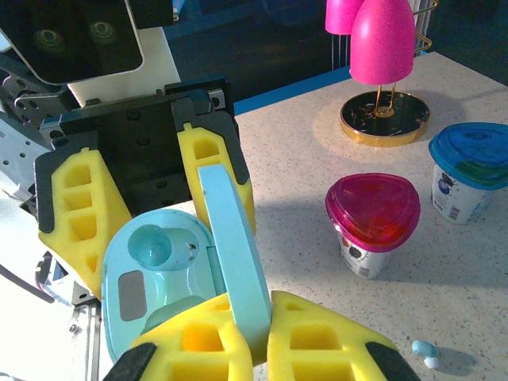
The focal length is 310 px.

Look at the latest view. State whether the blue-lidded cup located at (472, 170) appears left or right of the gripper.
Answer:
right
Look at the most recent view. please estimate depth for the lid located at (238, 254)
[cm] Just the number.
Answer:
7.5
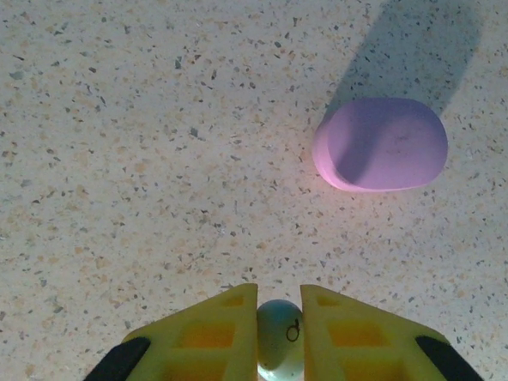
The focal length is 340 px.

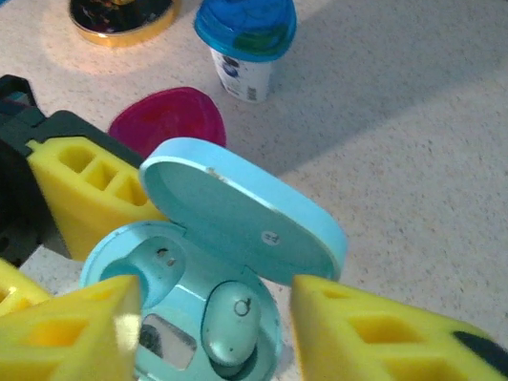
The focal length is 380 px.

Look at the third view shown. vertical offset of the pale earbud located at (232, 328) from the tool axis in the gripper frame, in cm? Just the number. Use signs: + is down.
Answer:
+1.1
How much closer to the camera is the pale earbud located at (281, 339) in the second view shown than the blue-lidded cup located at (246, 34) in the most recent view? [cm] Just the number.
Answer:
25.9
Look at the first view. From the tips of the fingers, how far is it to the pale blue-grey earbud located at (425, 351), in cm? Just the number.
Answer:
29.7
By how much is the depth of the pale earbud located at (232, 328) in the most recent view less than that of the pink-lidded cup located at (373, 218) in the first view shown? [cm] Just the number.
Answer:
21.7
